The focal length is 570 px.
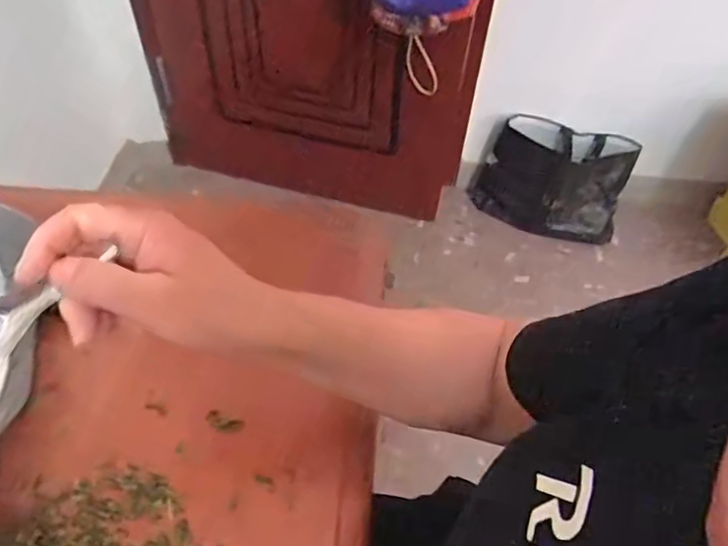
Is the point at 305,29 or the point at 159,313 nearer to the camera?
the point at 159,313

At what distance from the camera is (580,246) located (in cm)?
157.0

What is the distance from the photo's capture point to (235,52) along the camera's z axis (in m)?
1.317

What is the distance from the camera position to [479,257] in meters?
1.504

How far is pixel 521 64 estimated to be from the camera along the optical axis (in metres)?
1.349

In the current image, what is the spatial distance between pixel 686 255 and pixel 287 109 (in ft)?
3.747

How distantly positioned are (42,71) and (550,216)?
135.3 centimetres

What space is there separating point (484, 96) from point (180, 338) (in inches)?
52.79

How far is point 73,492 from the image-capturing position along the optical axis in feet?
1.329

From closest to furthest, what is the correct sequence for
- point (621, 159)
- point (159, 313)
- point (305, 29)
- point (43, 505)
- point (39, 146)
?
point (159, 313) → point (43, 505) → point (305, 29) → point (621, 159) → point (39, 146)

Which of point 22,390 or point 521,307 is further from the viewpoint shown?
point 521,307

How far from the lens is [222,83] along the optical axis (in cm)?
142.6

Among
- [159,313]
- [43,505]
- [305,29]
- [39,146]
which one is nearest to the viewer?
[159,313]

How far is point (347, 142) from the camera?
156.2 cm

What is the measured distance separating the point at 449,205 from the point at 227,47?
0.721m

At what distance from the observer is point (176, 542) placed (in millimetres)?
386

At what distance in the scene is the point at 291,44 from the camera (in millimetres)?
1253

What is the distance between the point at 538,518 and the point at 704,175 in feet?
5.721

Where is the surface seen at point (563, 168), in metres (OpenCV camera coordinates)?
(0.497, -0.260, 1.412)

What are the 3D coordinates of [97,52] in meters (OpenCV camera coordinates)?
(-0.673, -0.555, 1.425)

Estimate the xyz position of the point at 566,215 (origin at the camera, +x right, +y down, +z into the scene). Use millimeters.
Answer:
(531, -151, 1488)

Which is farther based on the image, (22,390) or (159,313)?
(22,390)

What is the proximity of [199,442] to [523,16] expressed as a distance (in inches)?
43.02
